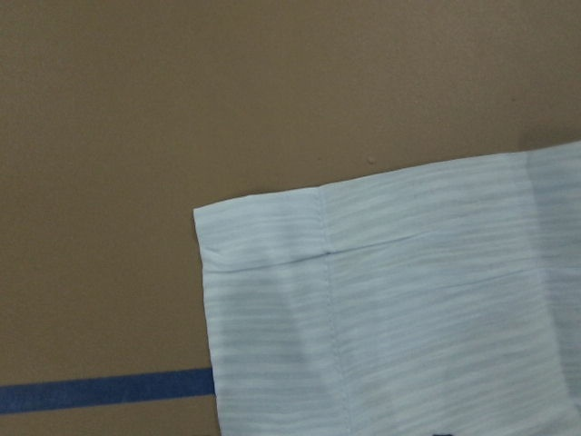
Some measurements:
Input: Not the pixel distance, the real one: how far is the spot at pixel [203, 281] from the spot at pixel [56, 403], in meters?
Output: That's roughly 0.068 m.
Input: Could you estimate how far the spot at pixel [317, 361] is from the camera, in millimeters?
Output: Estimated at 161 mm.
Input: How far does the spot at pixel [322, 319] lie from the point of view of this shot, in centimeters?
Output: It's roughly 16.3 cm from the lens.
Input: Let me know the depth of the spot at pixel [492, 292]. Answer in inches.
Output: About 6.7 in.
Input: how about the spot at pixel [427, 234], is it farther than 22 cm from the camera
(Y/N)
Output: N.
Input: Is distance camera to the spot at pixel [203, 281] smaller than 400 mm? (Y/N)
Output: Y.
